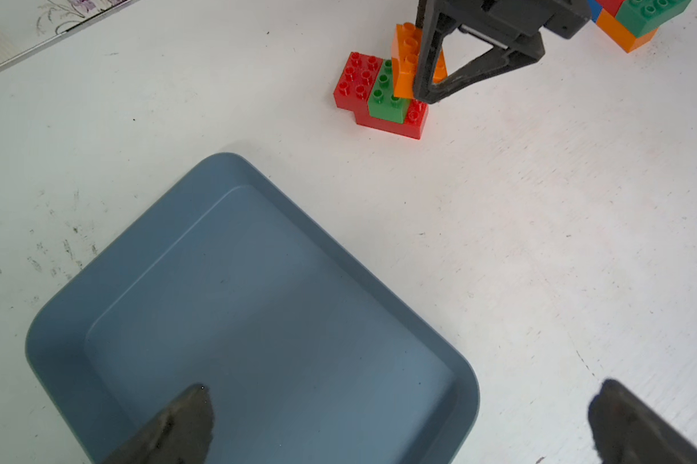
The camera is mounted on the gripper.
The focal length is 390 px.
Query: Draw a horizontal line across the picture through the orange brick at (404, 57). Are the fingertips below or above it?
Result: below
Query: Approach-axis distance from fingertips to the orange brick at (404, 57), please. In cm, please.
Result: 18.9
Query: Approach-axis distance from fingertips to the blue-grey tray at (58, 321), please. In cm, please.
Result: 14.3
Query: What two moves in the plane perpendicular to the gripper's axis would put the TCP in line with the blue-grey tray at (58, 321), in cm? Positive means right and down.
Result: [-24.9, +12.0]
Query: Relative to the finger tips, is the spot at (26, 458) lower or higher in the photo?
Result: lower
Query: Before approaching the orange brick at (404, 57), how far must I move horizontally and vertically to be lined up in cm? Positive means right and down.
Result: [+0.0, -4.4]
